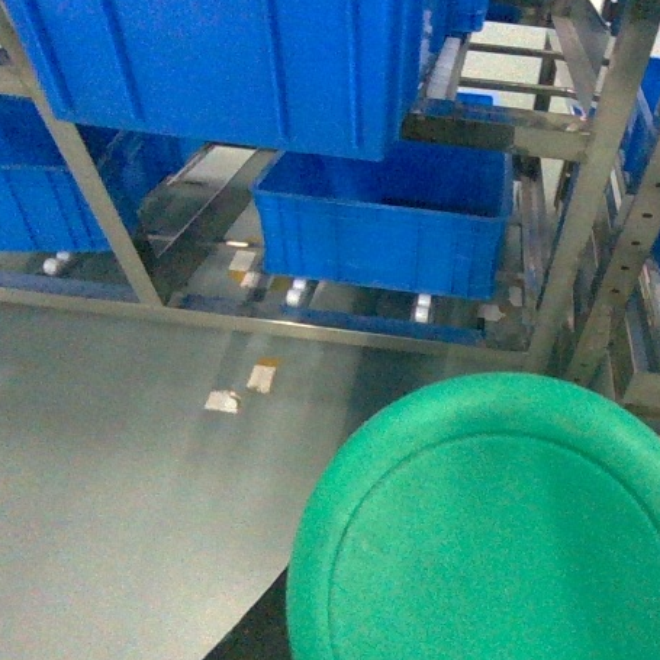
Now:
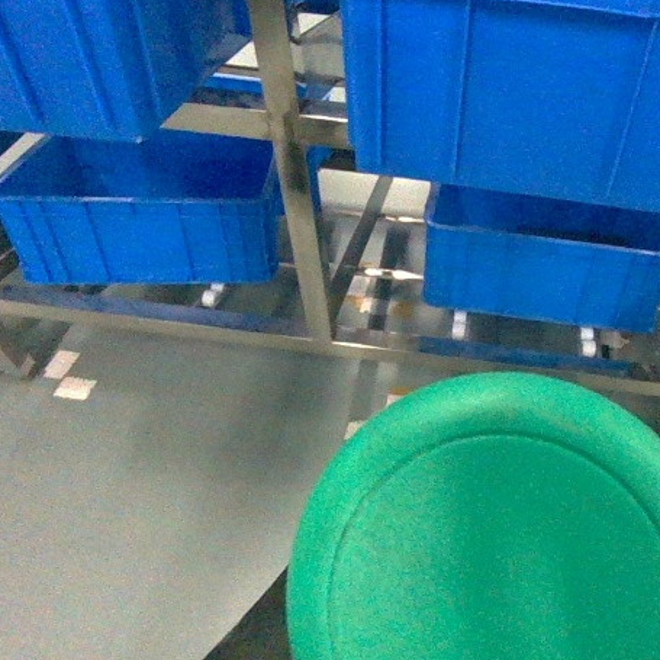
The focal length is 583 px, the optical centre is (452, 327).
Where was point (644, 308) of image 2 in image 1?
[475, 274]
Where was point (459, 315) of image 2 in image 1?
[299, 282]
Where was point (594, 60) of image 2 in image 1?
[222, 1]
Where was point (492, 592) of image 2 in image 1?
moved
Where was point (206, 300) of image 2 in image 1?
[48, 268]
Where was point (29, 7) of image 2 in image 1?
out of view
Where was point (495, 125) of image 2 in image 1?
[158, 70]
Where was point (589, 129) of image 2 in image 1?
[245, 73]
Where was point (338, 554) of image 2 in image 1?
moved
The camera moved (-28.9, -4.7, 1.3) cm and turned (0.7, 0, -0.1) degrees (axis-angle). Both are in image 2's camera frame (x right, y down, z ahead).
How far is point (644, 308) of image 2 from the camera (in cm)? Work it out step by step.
Match in image 1: (475, 274)
Lens distortion: small
Corrected for the turn = (475, 274) rotated by (-0.7, 0, 0.1) degrees = (475, 281)
Disparity in x = 475 - 644 = -169 px
Pixels from centre = 475 - 452 = 23 px
Depth = (focal length * move right - pixels from centre * move ahead) / disparity = (583 * (-28.9) - 23 * 1.3) / (-169) = (-16848.7 - 29.9) / (-169) = -16878.6 / (-169) = 99.9 cm
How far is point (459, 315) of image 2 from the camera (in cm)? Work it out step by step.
Match in image 1: (299, 282)
Lens distortion: small
Corrected for the turn = (299, 282) rotated by (-0.7, 0, 0.1) degrees = (299, 289)
Disparity in x = 299 - 459 = -160 px
Pixels from centre = 299 - 452 = -153 px
Depth = (focal length * move right - pixels from centre * move ahead) / disparity = (583 * (-28.9) - (-153) * 1.3) / (-160) = (-16848.7 - (-198.9)) / (-160) = -16649.8 / (-160) = 104.1 cm
